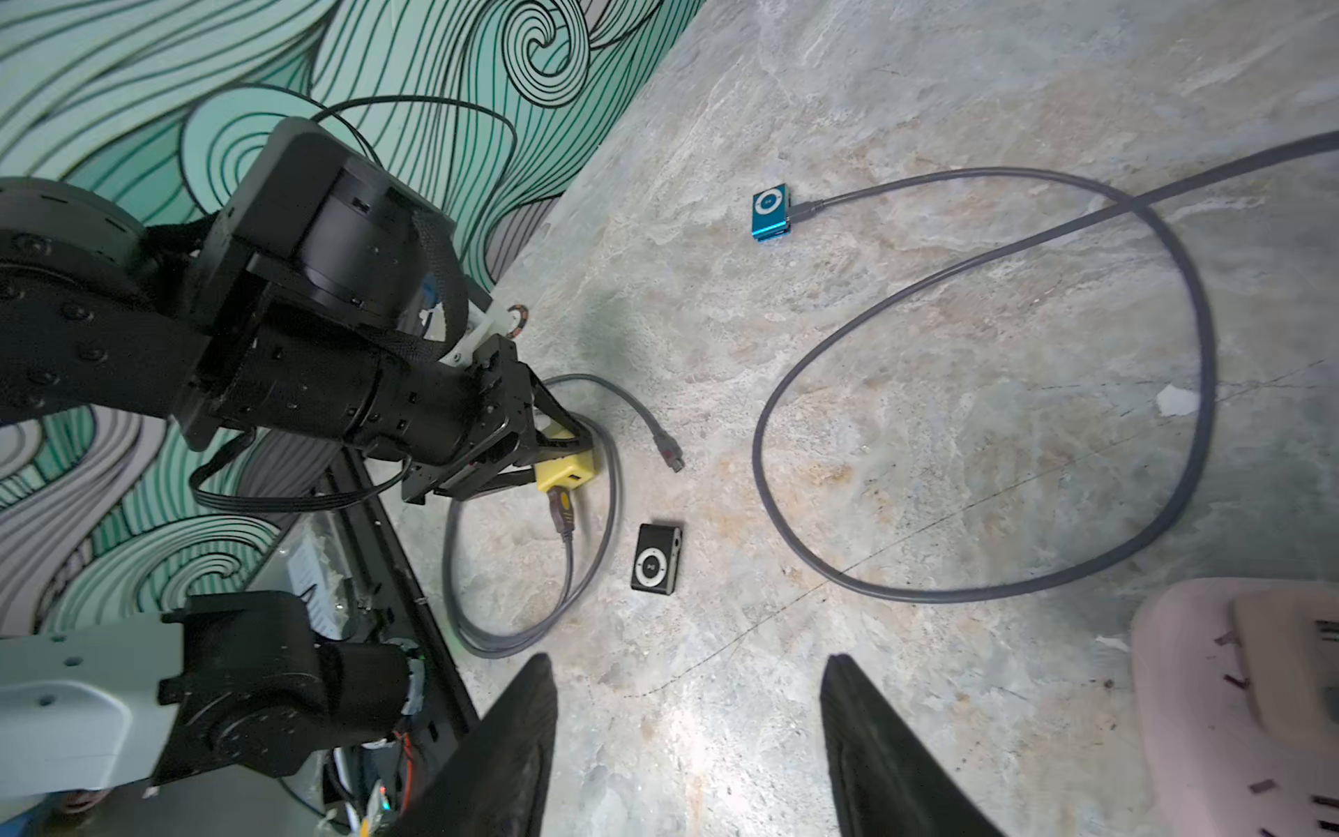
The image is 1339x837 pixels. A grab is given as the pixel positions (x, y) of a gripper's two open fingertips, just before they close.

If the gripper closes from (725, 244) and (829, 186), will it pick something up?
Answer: Yes

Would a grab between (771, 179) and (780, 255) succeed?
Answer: Yes

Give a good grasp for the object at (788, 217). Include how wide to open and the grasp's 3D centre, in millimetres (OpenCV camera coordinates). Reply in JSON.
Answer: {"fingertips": [[769, 255], [785, 178]], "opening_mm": 74, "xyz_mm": [77, -148, 378]}

